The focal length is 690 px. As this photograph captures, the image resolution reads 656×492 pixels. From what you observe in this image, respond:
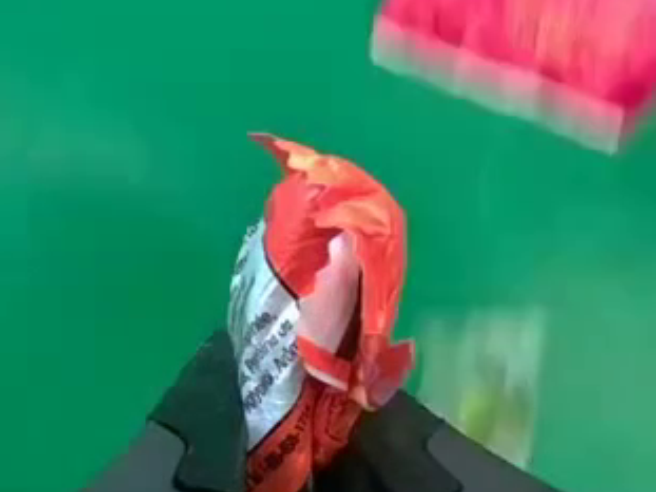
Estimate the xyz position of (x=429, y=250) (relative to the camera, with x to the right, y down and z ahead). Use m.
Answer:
(0.026, 0.001, 0.186)

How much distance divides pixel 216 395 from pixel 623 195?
0.468 ft

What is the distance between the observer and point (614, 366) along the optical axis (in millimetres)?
193

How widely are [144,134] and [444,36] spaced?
8.0 cm

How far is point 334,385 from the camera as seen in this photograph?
0.246 feet

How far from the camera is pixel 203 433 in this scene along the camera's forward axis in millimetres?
70

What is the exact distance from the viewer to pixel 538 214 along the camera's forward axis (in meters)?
0.187

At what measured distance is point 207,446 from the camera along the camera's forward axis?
6.8 cm

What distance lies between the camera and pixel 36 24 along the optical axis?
6.72 inches

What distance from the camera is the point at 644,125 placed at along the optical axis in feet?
0.612

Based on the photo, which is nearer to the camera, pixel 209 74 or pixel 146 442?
pixel 146 442

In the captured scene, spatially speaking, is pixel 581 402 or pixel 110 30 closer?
pixel 110 30

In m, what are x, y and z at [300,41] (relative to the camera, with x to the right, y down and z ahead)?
(-0.007, -0.052, 0.177)

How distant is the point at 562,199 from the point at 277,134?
75 mm

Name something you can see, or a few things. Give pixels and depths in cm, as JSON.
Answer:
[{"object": "orange-red candy", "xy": [311, 376], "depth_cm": 7.5}]

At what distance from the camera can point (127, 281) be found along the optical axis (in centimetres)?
18.0

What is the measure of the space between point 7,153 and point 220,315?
0.235 feet

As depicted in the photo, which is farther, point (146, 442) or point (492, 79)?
point (492, 79)
